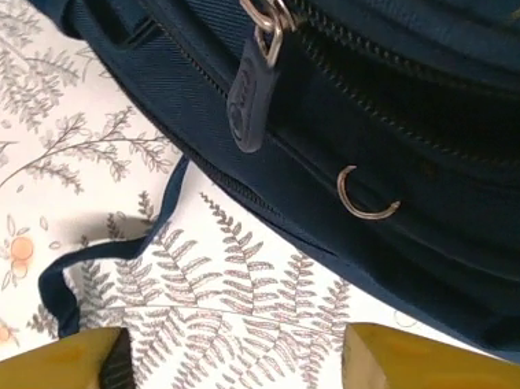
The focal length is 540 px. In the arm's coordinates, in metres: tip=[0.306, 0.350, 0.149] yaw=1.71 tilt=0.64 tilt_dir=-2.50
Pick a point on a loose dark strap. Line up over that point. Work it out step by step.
Loose dark strap: pixel (95, 256)
Where the gripper would land: (340, 266)
Error right in the picture: about -0.103 m
Error up in the picture: about 0.004 m
Picture right, in the arm's axes = (cos(yaw), sin(yaw)) = (cos(1.71), sin(1.71)) = (-0.139, 0.990)
Picture up, in the arm's axes = (-sin(yaw), cos(yaw)) = (-0.990, -0.139)
Move = error right * picture right + error up * picture up = -0.103 * (-0.139, 0.990) + 0.004 * (-0.990, -0.139) = (0.010, -0.103) m
Target = tip + move = (0.306, 0.350) + (0.010, -0.103) = (0.316, 0.247) m
Length of the move = sqrt(0.010^2 + (-0.103)^2) = 0.103 m
Lined up before the move (within 0.02 m)? 0.103 >= 0.02, so no
